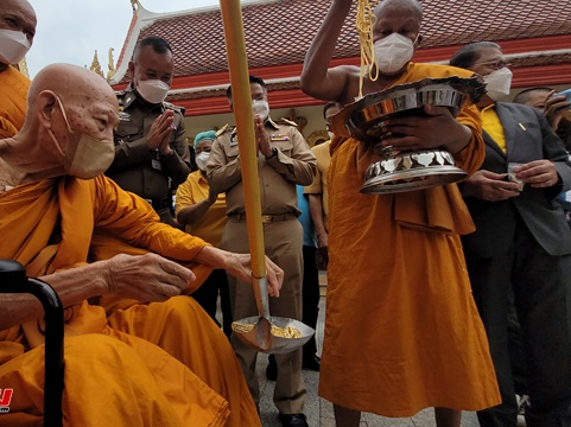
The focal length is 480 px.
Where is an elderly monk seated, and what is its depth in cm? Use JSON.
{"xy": [58, 253], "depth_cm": 134.1}
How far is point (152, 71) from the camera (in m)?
2.44
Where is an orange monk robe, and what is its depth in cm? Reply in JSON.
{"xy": [401, 290], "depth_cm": 151.8}
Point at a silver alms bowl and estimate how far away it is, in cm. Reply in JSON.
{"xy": [400, 107], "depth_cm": 139.0}
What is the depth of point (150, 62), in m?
2.42
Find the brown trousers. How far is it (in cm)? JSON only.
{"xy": [280, 307], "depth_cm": 221.4}
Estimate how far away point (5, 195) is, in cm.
133.5
